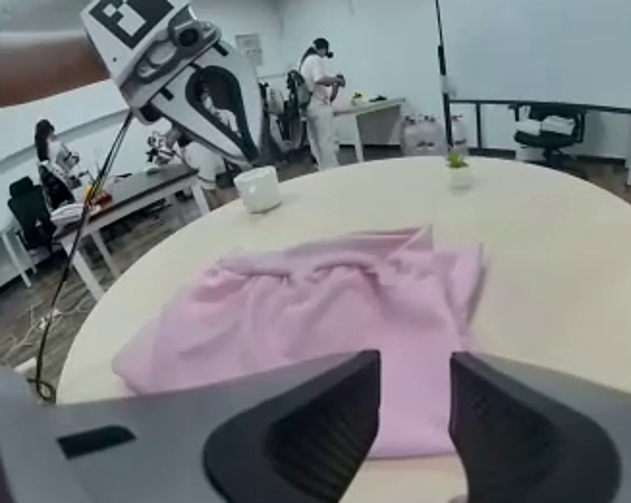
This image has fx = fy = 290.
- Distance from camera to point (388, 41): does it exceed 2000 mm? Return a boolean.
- true
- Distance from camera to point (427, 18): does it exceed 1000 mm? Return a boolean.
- true
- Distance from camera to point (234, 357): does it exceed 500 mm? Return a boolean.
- false
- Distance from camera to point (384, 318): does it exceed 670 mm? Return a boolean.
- false
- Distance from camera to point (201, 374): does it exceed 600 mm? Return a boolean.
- false
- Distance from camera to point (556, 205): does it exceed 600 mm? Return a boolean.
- false
